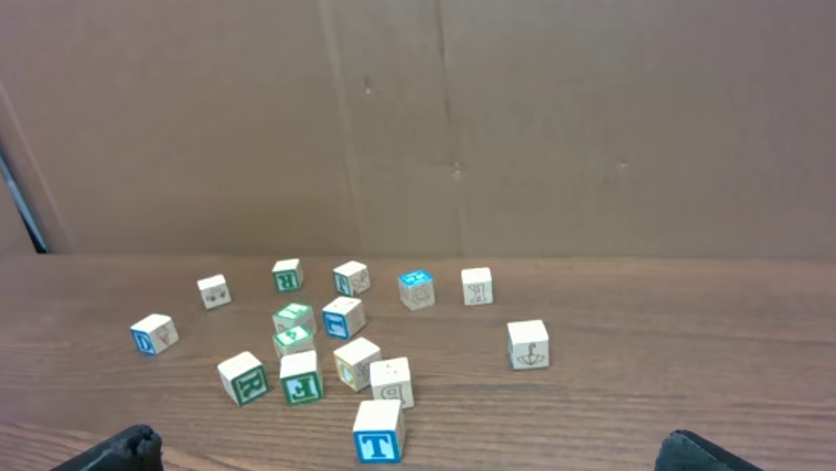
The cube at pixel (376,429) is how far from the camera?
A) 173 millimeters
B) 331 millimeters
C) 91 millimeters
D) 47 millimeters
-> B
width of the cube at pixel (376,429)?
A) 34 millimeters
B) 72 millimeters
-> A
